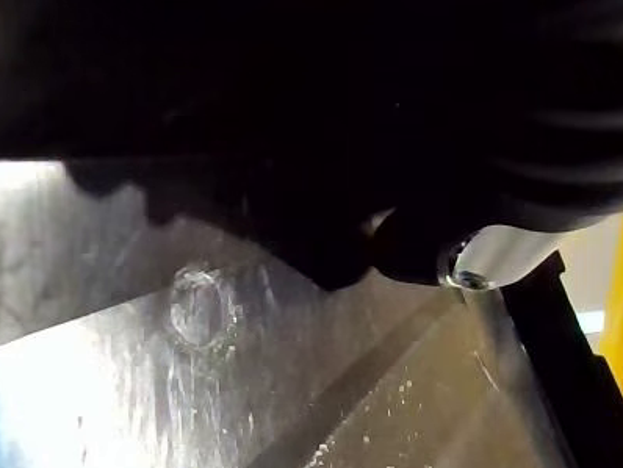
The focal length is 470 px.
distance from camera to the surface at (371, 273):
12cm
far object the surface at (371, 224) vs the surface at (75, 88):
the surface at (371, 224)
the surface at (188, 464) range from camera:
7cm
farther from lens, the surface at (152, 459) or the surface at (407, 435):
the surface at (407, 435)
